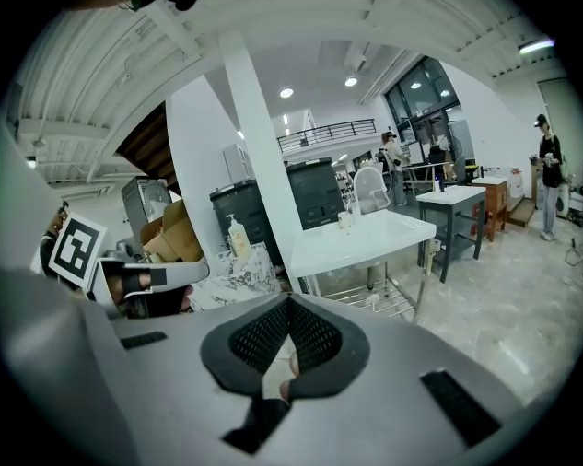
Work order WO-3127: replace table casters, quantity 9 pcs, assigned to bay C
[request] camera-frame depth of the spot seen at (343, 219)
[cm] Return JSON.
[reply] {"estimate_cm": 86}
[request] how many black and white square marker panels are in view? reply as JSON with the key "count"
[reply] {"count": 1}
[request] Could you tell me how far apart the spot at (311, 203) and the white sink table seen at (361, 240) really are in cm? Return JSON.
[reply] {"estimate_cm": 70}
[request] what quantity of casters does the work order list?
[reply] The work order lists 9 pcs.
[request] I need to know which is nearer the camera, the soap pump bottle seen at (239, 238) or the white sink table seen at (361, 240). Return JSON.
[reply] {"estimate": "white sink table"}
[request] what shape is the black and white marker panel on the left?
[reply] Square, tilted a bit
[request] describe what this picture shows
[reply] A fisheye view from a gripper in a bright, white indoor workspace with tables, a pillar, cardboard on the left and a few people in the background.
